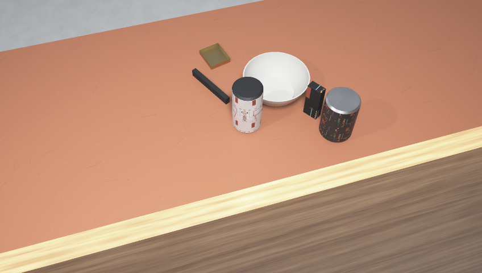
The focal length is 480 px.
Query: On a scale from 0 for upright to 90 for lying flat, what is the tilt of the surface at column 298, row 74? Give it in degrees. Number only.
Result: 31
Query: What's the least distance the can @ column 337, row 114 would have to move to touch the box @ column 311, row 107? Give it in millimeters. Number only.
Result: 13
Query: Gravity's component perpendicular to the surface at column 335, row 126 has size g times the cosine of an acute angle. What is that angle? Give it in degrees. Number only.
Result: 90
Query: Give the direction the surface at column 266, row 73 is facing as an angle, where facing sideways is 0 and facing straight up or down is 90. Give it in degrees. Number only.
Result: 37
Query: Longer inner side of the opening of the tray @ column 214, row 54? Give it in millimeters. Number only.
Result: 61
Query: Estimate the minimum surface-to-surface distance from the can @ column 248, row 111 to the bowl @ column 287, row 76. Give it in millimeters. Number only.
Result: 5
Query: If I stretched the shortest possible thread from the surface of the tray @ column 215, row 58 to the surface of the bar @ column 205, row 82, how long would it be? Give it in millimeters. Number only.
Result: 35
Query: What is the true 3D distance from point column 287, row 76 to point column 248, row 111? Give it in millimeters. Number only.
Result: 205
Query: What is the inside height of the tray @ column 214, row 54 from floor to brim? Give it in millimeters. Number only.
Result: 10
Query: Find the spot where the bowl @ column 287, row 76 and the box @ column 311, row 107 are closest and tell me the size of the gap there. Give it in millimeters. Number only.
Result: 11
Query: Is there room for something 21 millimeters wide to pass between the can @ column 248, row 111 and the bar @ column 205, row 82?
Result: Yes
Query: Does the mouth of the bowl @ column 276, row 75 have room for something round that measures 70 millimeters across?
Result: Yes
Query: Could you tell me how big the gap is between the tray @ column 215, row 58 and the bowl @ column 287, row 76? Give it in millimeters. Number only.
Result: 78
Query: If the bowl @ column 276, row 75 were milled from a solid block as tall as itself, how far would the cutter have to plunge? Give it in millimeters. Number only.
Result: 53
